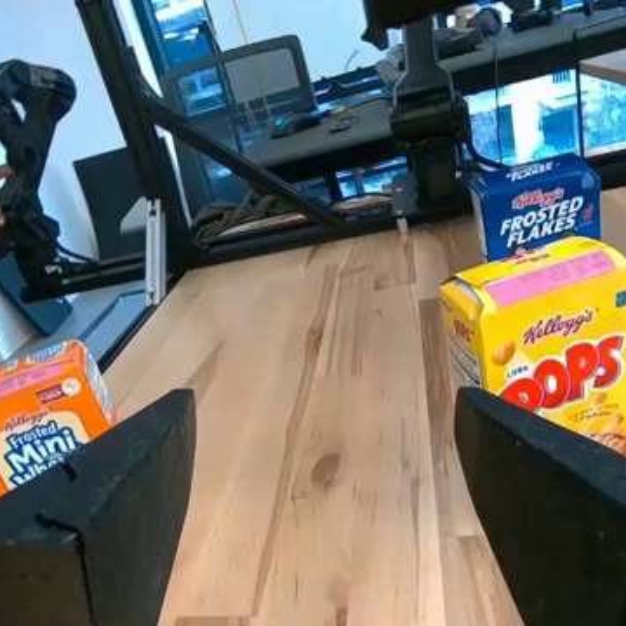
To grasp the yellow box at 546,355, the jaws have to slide right.
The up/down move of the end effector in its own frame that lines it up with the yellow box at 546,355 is 5 cm down.
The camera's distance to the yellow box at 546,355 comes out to 25 cm.
